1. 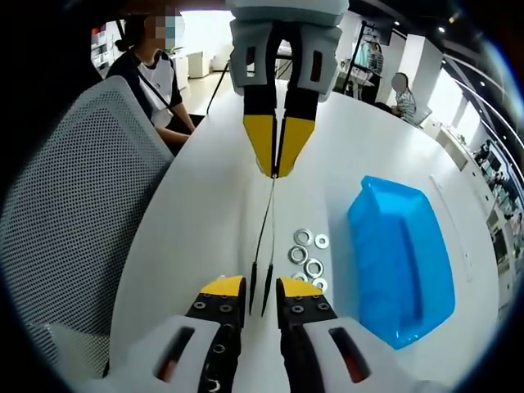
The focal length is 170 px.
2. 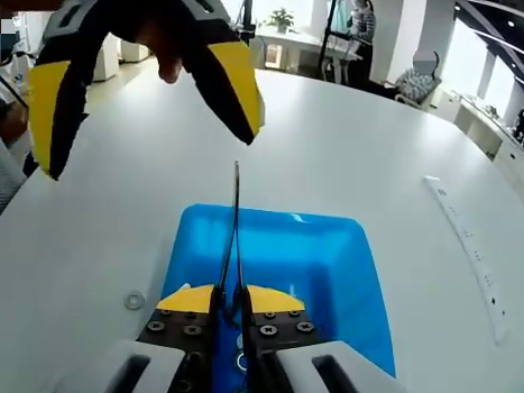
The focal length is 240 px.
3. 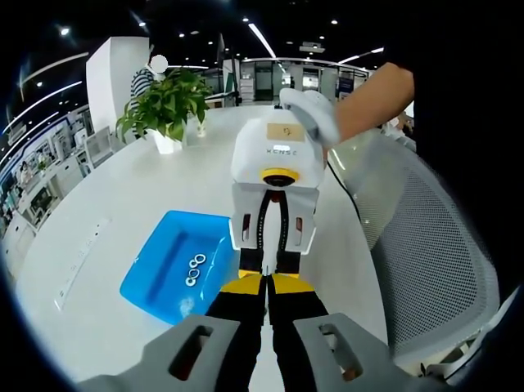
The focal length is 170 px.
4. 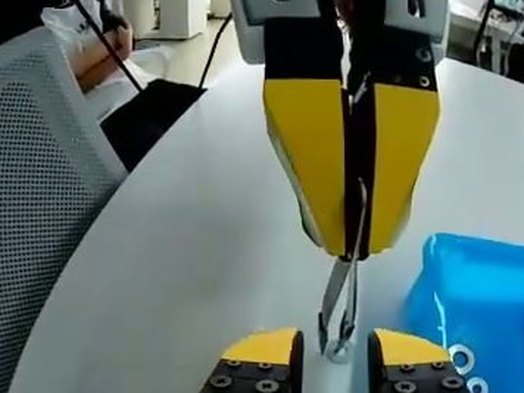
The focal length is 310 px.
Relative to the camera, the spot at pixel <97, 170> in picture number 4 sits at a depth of 246 millimeters.
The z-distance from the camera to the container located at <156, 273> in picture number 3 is 210 millimeters.
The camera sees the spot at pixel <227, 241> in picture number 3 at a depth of 233 millimeters.
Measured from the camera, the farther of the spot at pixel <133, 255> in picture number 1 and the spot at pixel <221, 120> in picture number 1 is the spot at pixel <221, 120> in picture number 1.
